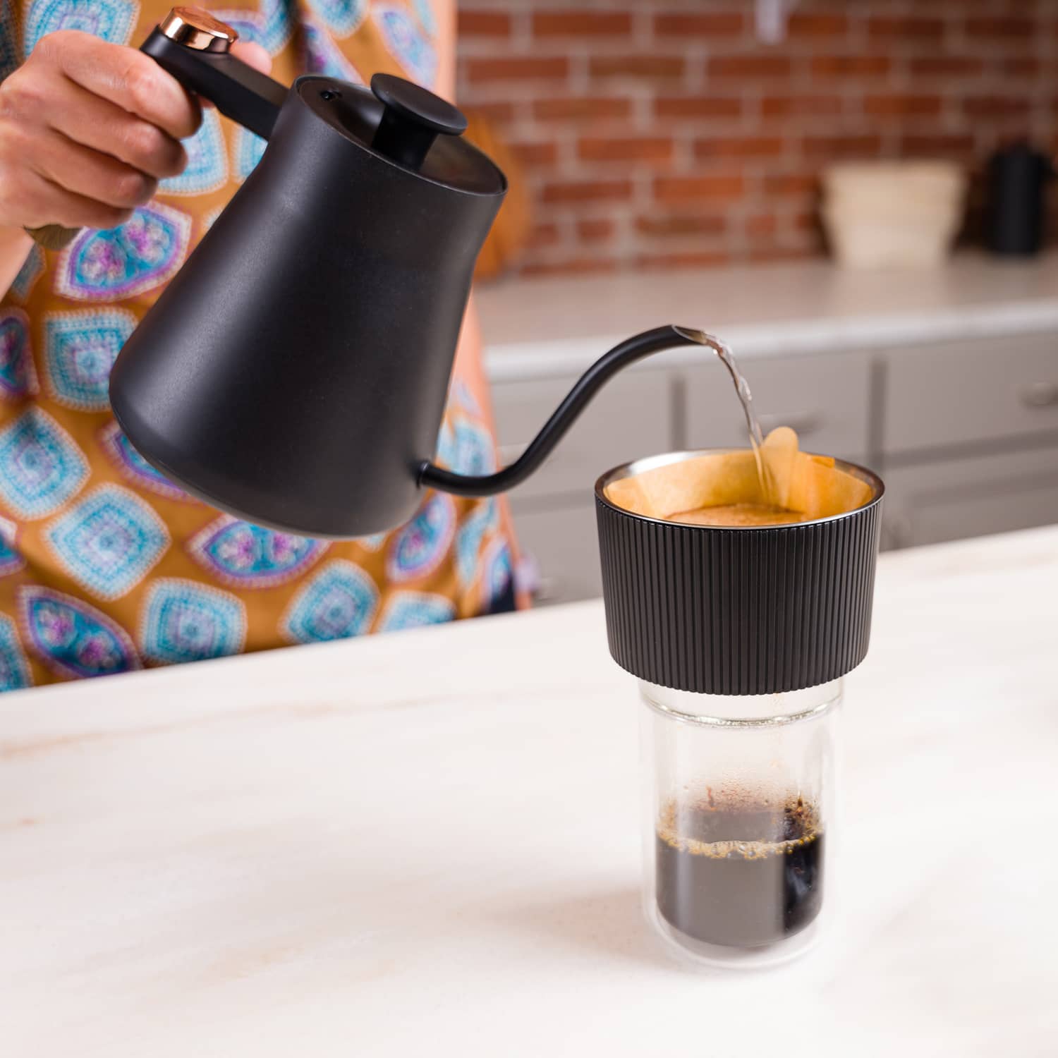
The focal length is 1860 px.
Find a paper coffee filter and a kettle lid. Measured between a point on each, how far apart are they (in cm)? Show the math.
Paper coffee filter: at (743, 484), depth: about 71.3 cm
Kettle lid: at (405, 130), depth: about 68.7 cm
Difference across the image: about 18.2 cm
Depth difference = 71.3 - 68.7 = 2.6 cm
Total distance = sqrt(difference across the image^2 + depth difference^2) = sqrt(18.2^2 + 2.6^2) = 18.4 cm
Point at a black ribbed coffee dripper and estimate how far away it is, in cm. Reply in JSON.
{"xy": [738, 596], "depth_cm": 62.5}
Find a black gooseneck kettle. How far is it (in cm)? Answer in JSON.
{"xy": [321, 304], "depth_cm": 68.9}
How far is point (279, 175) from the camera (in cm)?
69.2
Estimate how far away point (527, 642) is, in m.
0.929
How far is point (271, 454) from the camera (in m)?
0.696
